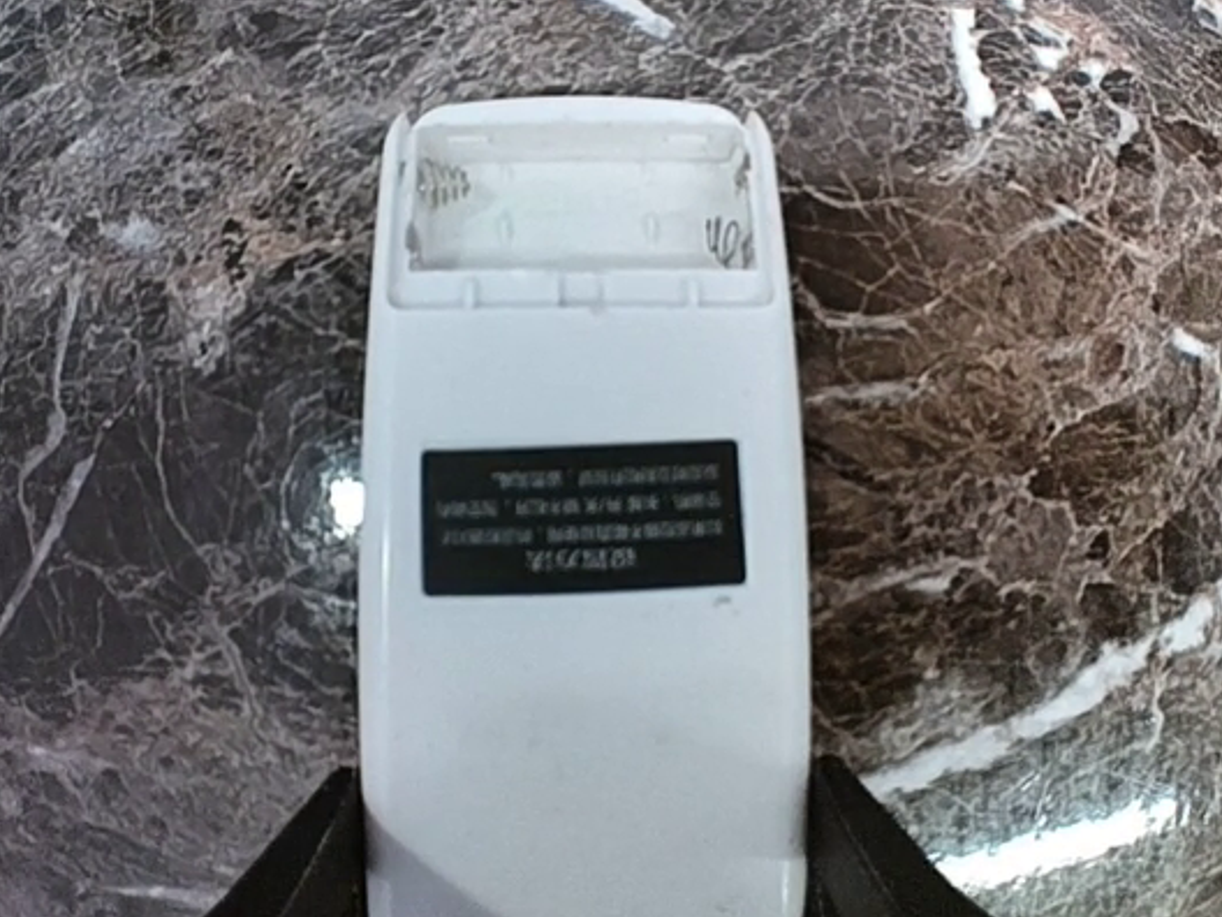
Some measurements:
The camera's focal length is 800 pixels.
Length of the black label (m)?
0.036 m
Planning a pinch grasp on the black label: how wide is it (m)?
0.016 m
